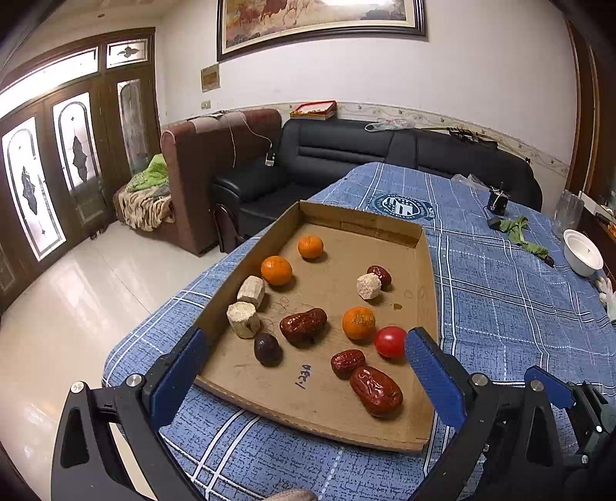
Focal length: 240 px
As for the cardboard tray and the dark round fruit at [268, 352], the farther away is the dark round fruit.
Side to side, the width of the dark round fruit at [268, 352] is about 25 millimeters.
